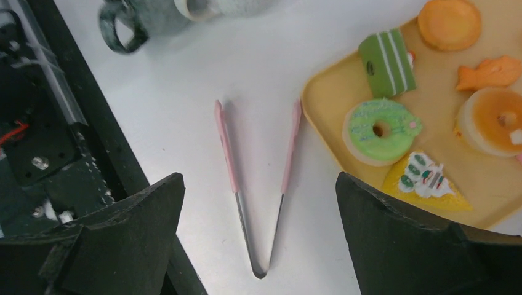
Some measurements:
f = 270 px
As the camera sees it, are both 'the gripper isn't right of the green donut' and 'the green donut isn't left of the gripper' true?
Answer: yes
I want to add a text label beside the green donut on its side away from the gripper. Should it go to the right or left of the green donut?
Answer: right
